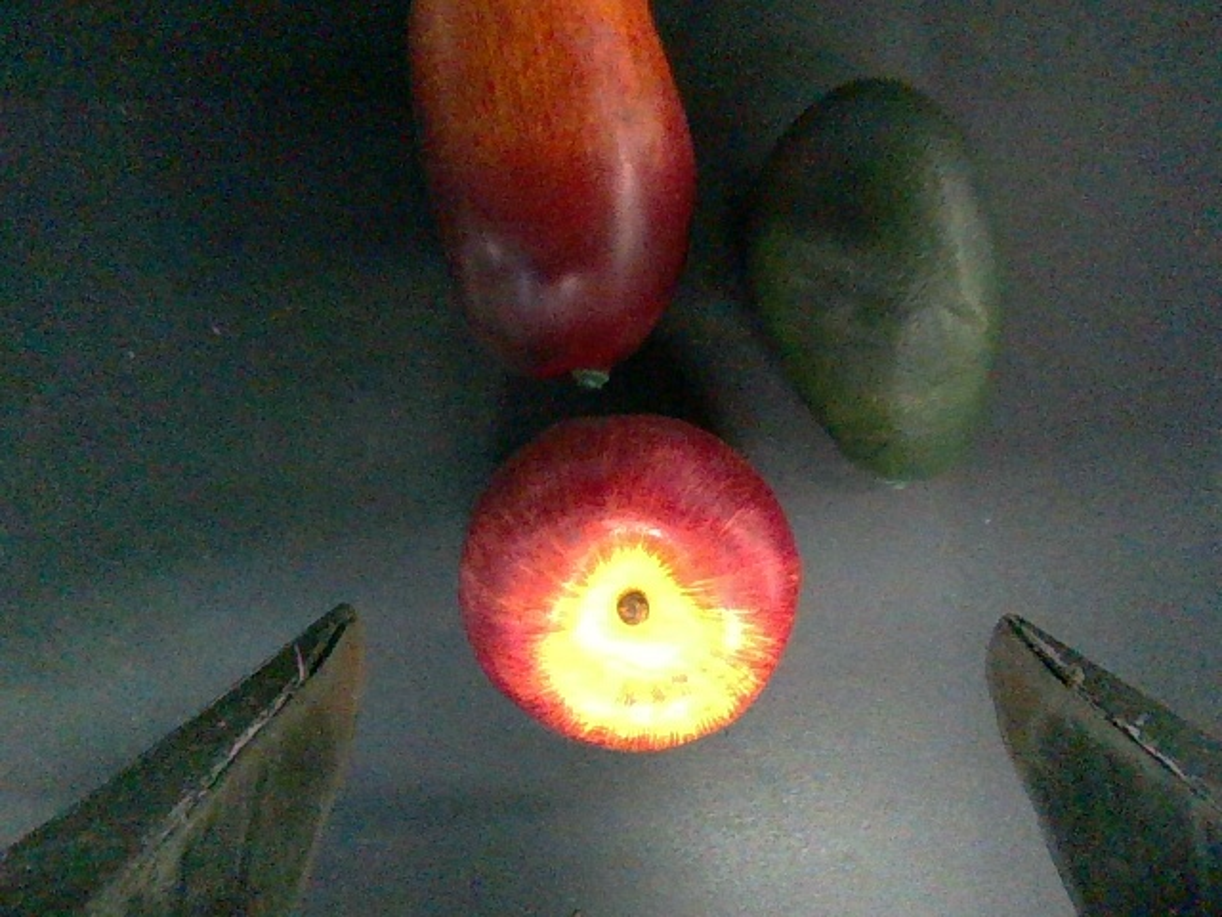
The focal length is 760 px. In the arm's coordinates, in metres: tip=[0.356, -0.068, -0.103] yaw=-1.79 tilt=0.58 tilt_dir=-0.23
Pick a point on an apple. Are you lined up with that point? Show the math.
Apple: pixel (631, 602)
Going straight down, the gripper lands at: (647, 594)
Error right in the image ≈ -0.003 m
Error up in the image ≈ -0.002 m
Image right, in the arm's axes = (cos(yaw), sin(yaw)) = (cos(-1.79), sin(-1.79)) = (-0.217, -0.976)
Image up, in the arm's axes = (-sin(yaw), cos(yaw)) = (0.976, -0.217)
Move = error right · image right + error up · image up = -0.003 · (-0.217, -0.976) + (-0.002) · (0.976, -0.217) = (-0.001, 0.003) m
New position = tip + move = (0.356, -0.068) + (-0.001, 0.003) = (0.355, -0.065) m
Length of the move = √((-0.001)² + 0.003²) = 0.003 m
Lined up (within 0.02 m)? 0.003 < 0.02, so yes
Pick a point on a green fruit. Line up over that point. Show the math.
Green fruit: pixel (879, 268)
Going straight down, the gripper lands at: (647, 594)
Error right in the image ≈ 0.050 m
Error up in the image ≈ 0.069 m
Image right, in the arm's axes = (cos(yaw), sin(yaw)) = (cos(-1.79), sin(-1.79)) = (-0.217, -0.976)
Image up, in the arm's axes = (-sin(yaw), cos(yaw)) = (0.976, -0.217)
Move = error right · image right + error up · image up = 0.050 · (-0.217, -0.976) + 0.069 · (0.976, -0.217) = (0.056, -0.064) m
New position = tip + move = (0.356, -0.068) + (0.056, -0.064) = (0.412, -0.132) m
Length of the move = √(0.056² + (-0.064)²) = 0.085 m
Lined up to begin with (within 0.02 m)? 0.085 ≥ 0.02, so no
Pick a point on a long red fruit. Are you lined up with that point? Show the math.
Long red fruit: pixel (554, 172)
Going straight down, the gripper lands at: (647, 594)
Error right in the image ≈ -0.020 m
Error up in the image ≈ 0.086 m
Image right, in the arm's axes = (cos(yaw), sin(yaw)) = (cos(-1.79), sin(-1.79)) = (-0.217, -0.976)
Image up, in the arm's axes = (-sin(yaw), cos(yaw)) = (0.976, -0.217)
Move = error right · image right + error up · image up = -0.020 · (-0.217, -0.976) + 0.086 · (0.976, -0.217) = (0.088, 0.001) m
New position = tip + move = (0.356, -0.068) + (0.088, 0.001) = (0.444, -0.067) m
Length of the move = √(0.088² + 0.001²) = 0.088 m
Lined up (within 0.02 m)? 0.088 ≥ 0.02, so no
